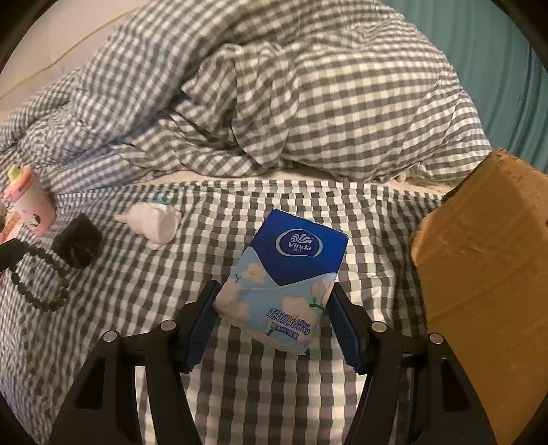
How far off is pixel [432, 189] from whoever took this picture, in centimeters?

Around 26.9cm.

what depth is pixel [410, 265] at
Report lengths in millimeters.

Somewhere near 192mm.

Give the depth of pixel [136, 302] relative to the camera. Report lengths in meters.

I'd say 0.170m.

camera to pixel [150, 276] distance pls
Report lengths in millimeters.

Looks like 191mm.

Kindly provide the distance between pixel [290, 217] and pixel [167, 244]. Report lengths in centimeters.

Roughly 16.0cm in a straight line.

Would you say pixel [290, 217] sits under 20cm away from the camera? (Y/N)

Y.

